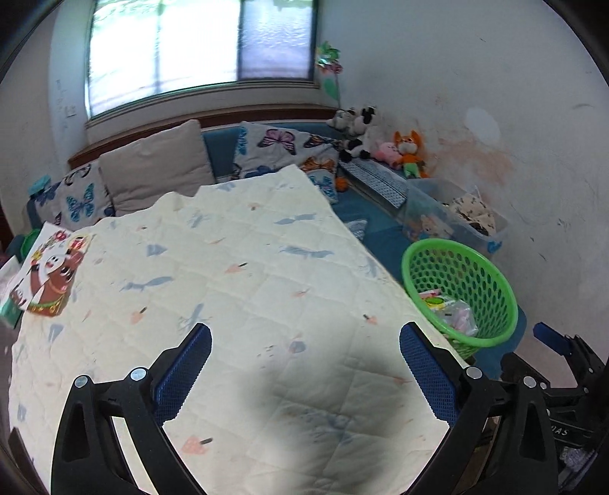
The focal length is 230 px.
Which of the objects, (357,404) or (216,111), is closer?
(357,404)

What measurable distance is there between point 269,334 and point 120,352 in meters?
0.22

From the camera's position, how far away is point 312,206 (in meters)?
0.52

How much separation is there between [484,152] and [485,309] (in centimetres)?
75.3

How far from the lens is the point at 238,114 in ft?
4.24

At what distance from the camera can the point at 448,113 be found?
2.633 ft

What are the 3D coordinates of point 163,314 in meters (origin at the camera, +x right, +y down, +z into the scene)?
(-0.203, 0.080, 0.290)

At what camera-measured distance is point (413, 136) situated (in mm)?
1047

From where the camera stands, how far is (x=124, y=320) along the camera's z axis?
0.27 meters

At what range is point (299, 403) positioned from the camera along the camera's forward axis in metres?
0.22

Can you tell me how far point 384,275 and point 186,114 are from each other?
187.1 centimetres

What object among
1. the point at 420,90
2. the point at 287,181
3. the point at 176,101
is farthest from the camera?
the point at 176,101

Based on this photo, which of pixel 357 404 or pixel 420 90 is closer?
pixel 357 404

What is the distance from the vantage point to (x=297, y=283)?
1.158 feet

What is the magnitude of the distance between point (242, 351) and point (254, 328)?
3.7 cm

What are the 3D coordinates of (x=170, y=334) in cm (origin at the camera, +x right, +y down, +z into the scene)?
(-18.0, 10.1, 26.8)

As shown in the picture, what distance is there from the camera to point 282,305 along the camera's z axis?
12.66 inches

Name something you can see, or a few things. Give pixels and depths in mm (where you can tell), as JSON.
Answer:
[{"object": "picture book", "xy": [50, 274]}, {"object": "green perforated basket", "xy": [468, 282], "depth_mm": 458}, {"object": "cream quilt", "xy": [228, 286], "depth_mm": 340}]
